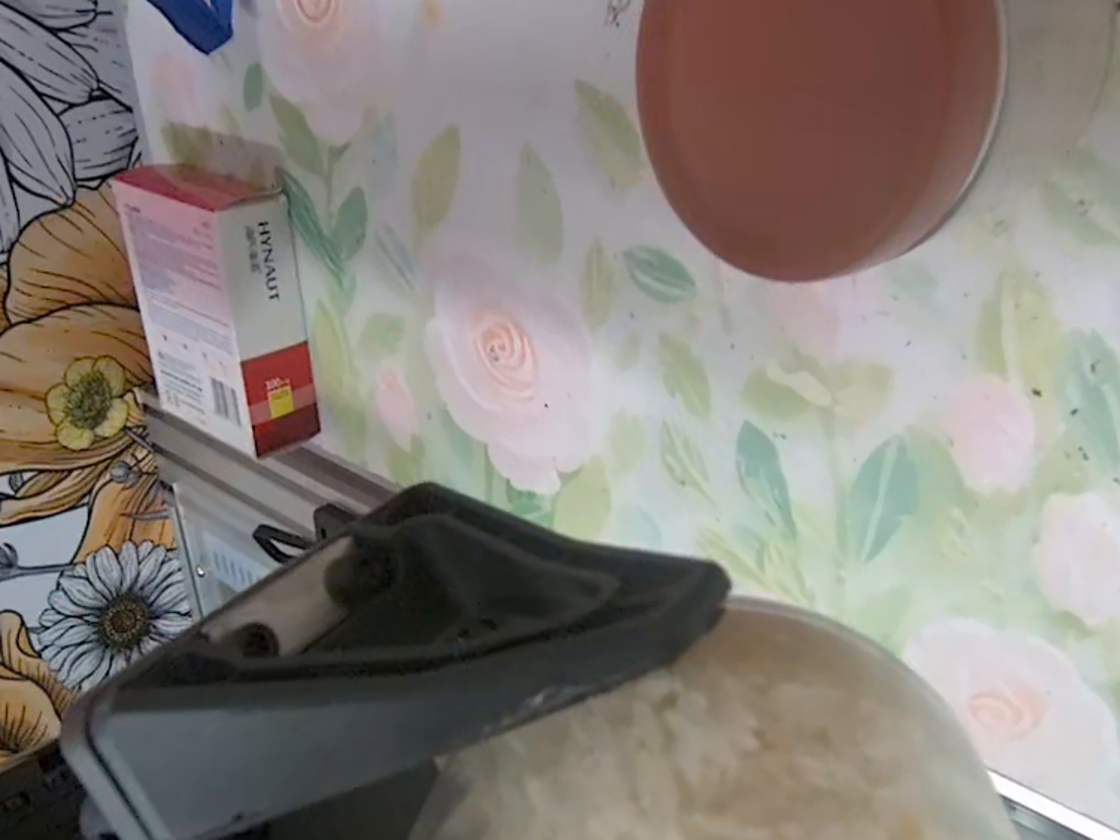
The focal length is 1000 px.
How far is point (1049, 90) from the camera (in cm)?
27.7
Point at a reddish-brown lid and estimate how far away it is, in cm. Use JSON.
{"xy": [816, 88], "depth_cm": 21.5}
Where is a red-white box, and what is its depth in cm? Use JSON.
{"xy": [209, 232], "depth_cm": 50.7}
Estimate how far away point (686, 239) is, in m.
0.392
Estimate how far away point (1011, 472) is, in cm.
34.6
